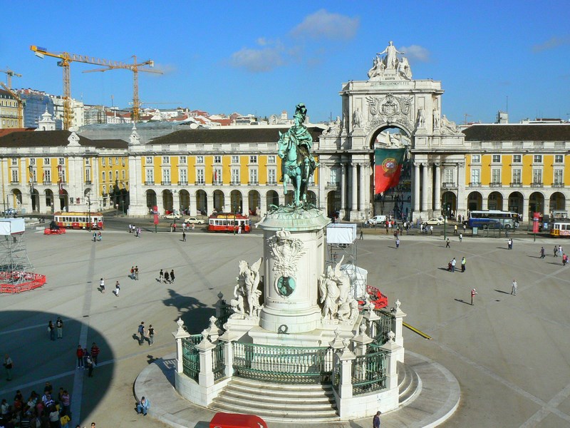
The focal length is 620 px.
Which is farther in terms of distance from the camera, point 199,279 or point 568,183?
point 568,183

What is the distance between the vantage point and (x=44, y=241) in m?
59.8

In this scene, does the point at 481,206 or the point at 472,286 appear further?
the point at 481,206

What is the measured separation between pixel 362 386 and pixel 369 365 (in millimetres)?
782

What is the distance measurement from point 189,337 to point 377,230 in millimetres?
48810

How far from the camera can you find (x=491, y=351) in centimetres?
2533

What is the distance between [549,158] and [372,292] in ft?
162

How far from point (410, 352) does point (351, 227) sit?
13.8 meters

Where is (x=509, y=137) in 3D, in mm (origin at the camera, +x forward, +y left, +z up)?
(76812, -27585, 9429)

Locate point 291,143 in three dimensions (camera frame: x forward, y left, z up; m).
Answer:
(21.34, -0.23, 2.43)

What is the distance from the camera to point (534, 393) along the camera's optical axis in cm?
2088

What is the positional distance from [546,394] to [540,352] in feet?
15.4

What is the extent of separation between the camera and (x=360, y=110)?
75188 mm

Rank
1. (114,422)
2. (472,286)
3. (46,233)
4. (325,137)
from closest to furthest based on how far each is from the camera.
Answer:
1. (114,422)
2. (472,286)
3. (46,233)
4. (325,137)

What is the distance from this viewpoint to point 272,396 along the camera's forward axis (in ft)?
62.7

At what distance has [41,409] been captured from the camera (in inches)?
751

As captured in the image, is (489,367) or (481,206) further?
(481,206)

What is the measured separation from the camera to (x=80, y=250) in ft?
175

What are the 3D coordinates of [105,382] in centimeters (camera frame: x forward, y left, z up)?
(2211, 635, -597)

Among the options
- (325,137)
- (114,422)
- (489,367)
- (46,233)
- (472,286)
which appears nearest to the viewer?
(114,422)

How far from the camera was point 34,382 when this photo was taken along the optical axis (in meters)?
22.5

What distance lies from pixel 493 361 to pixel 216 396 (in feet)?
36.5

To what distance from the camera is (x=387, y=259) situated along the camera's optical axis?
4828cm
